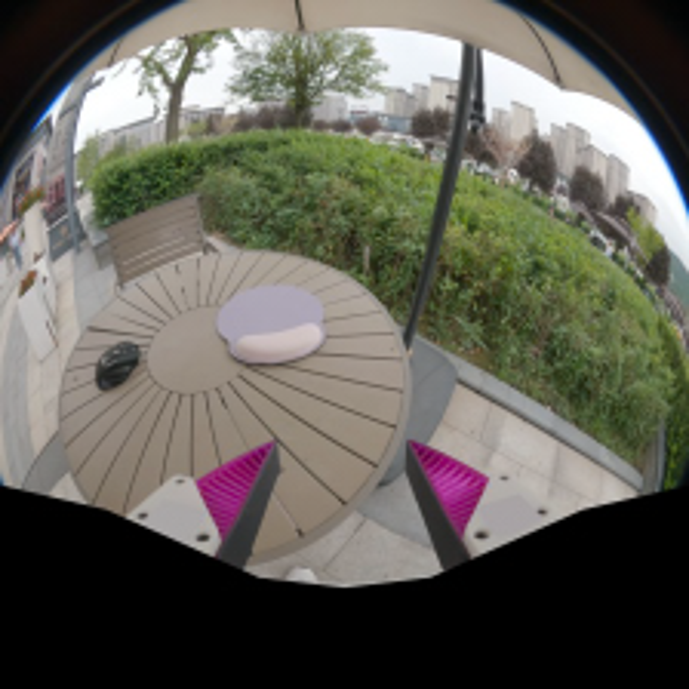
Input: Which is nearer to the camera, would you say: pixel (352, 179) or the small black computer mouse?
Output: small black computer mouse
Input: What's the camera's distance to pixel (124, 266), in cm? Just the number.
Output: 86.5
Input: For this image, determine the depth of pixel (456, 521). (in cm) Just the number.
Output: 7.4
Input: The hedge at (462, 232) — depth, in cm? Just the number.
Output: 134.3
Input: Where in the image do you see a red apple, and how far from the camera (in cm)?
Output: no red apple visible
